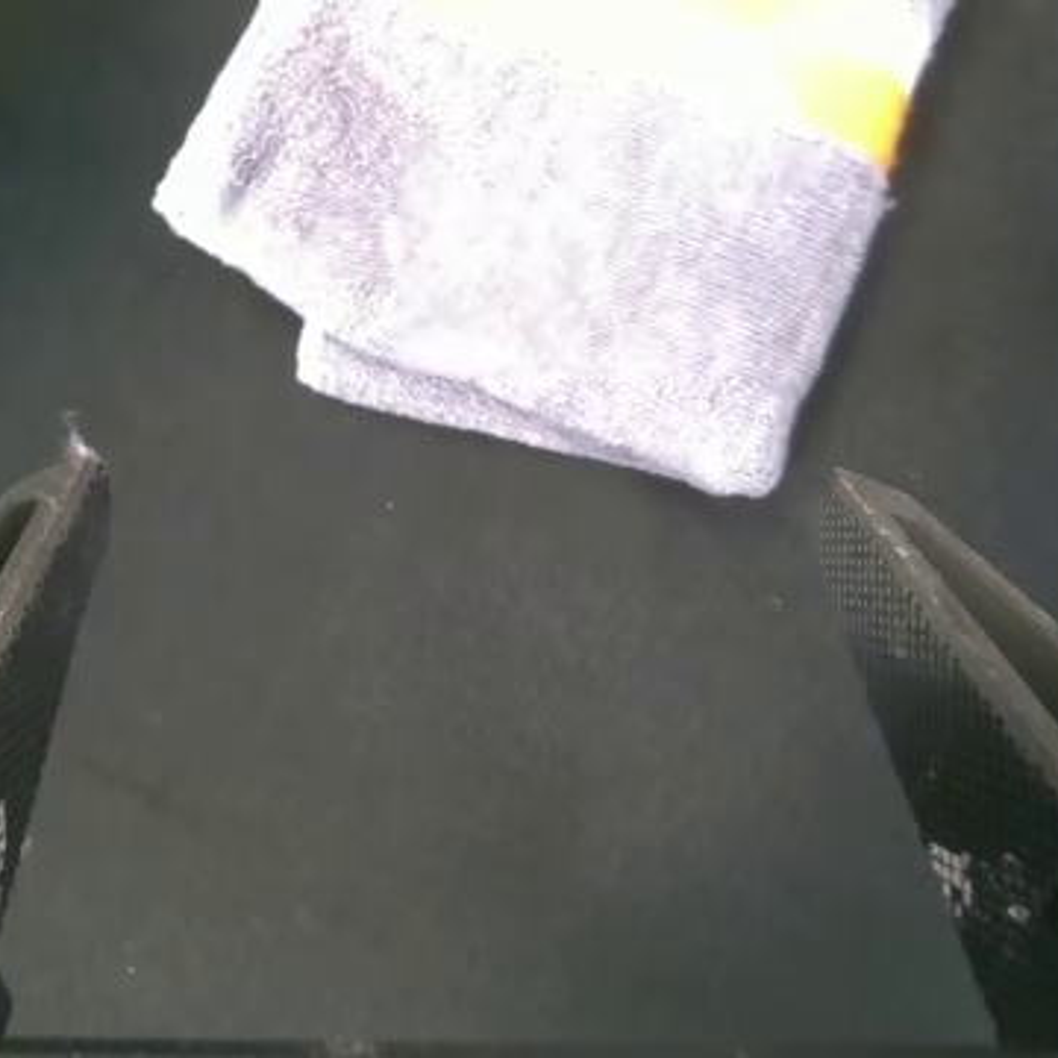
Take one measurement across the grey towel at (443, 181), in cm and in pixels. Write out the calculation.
Real size ≈ 16.8 cm
Endpoints: (197, 120), (850, 283)
Size in the image = √((850 − 197)² + (283 − 120)²) = 673 px
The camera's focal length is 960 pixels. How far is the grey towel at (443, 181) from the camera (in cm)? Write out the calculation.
Depth = focal length × real size / size in the image = 960 × 16.8 / 673 = 24.0 cm
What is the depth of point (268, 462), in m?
0.300
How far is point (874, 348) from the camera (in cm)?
27.5
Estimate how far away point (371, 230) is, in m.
0.245
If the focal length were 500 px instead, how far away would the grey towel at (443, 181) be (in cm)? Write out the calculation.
Depth = focal length × real size / size in the image = 500 × 16.8 / 673 = 12.5 cm
